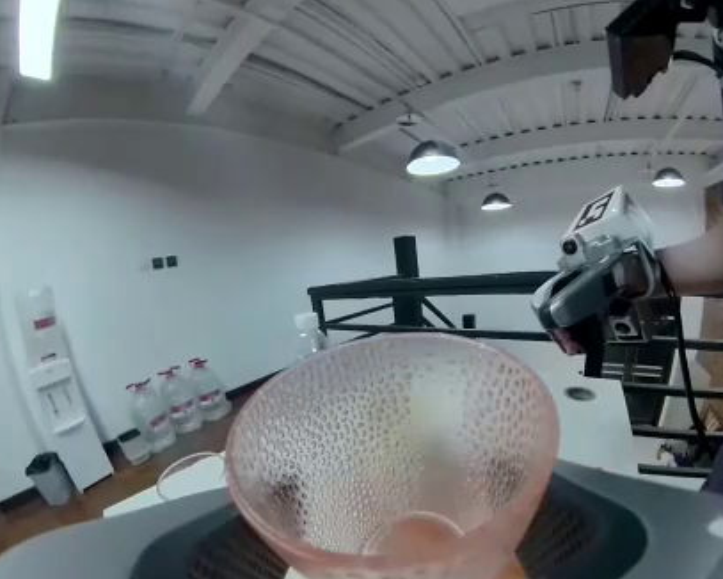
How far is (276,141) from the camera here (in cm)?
283.5

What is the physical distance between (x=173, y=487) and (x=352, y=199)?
3693mm

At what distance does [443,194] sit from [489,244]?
4.736ft

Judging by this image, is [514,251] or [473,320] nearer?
[473,320]

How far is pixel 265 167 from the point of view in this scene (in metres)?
2.749

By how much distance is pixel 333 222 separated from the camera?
3362 mm

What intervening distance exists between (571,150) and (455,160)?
329.9 centimetres

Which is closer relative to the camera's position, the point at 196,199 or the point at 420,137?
the point at 196,199

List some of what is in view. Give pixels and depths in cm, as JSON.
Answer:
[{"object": "cup", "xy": [402, 446], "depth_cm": 9.0}]

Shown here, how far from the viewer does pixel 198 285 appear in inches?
88.40

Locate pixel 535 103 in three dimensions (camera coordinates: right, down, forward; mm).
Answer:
(2038, -2385, 2643)

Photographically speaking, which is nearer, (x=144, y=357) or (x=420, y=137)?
(x=144, y=357)

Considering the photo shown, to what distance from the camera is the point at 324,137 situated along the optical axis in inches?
129.75

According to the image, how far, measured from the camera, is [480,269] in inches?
205.80

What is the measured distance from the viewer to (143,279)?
1.922 meters

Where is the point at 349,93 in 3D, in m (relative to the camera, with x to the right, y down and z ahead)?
(-0.173, -2.148, 2.683)

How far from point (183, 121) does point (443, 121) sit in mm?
3030

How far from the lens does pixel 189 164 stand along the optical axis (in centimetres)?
220.3
